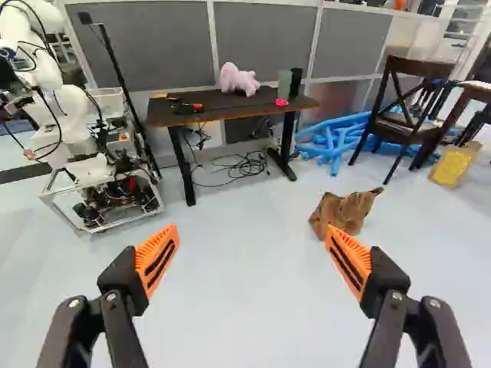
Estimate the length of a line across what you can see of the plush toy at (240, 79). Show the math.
Real span ~ 28.1 cm
Edge pixels: (220, 76), (259, 82)
Apparent span = sqrt((259 - 220)**2 + (82 - 76)**2) = 39 px
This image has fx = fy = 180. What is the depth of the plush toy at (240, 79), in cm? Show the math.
Depth = focal length * real span / apparent span = 180 * 28.1 / 39 = 129.7 cm
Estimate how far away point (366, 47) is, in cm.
169.1
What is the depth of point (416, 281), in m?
0.971
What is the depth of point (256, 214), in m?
1.316
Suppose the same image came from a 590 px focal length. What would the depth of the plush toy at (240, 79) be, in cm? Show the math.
Depth = focal length * real span / apparent span = 590 * 28.1 / 39 = 425.1 cm
